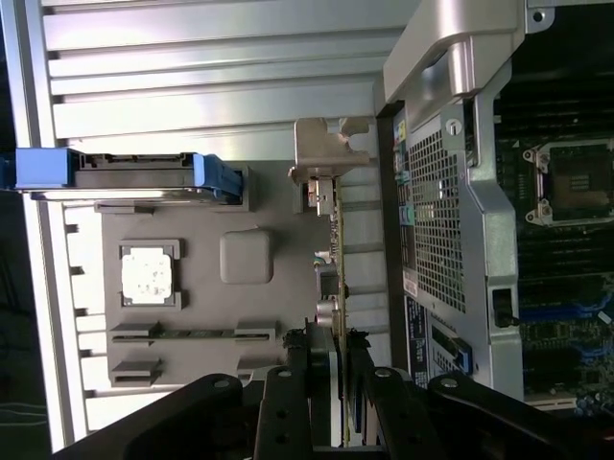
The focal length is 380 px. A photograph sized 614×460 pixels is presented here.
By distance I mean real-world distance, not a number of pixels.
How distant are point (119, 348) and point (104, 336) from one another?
22 millimetres

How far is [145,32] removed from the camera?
1.127 feet

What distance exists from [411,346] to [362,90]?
0.240 metres

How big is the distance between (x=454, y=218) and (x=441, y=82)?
0.257 feet

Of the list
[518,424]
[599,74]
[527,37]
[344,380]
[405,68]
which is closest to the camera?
[518,424]

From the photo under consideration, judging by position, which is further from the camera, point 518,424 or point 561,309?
point 561,309

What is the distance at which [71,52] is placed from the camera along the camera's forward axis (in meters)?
0.345

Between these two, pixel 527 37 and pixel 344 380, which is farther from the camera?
pixel 527 37

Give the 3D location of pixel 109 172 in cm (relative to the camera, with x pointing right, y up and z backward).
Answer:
(-10.3, 3.3, -19.6)

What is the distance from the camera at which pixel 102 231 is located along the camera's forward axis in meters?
0.345

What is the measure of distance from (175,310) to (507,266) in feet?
0.918

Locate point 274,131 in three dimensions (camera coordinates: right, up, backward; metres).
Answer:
(-0.029, 0.095, -0.350)

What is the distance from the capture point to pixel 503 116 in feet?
1.076

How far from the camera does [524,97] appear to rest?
0.329 m

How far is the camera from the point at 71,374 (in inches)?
14.14

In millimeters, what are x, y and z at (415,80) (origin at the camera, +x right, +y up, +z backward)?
(72, 101, -248)

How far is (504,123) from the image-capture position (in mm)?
329

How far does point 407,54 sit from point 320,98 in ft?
0.401

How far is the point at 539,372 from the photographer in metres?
0.345

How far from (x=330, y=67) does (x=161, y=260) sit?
0.232 meters

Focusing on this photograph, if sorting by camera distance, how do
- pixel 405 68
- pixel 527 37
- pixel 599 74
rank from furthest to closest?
pixel 599 74
pixel 405 68
pixel 527 37

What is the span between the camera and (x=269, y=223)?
0.349 metres

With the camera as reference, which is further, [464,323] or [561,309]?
[561,309]
